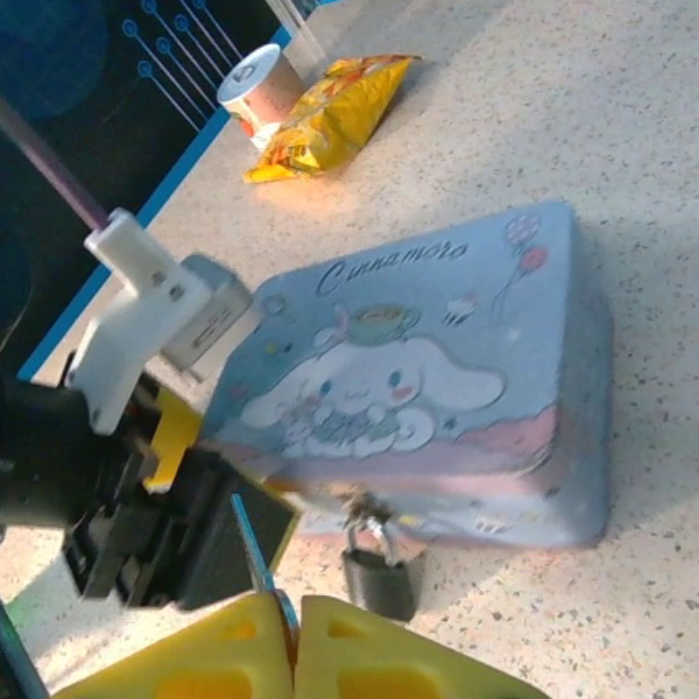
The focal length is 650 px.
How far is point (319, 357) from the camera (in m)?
0.300
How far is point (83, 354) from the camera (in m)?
0.245
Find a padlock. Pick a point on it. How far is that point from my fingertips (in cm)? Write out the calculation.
Where the fingertips would meet: pixel (294, 632), depth ≈ 9.3 cm
Padlock: pixel (379, 583), depth ≈ 27.6 cm
Forward = object depth - fingertip depth = 27.6 - 9.3 = 18.3 cm
Right of the fingertips ≈ 3.9 cm
Down from the fingertips ≈ 4.7 cm
Distance = √(forward² + right² + down²) = √(18.3² + 3.9² + 4.7²) = 19.3 cm
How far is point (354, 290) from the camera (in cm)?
30.9
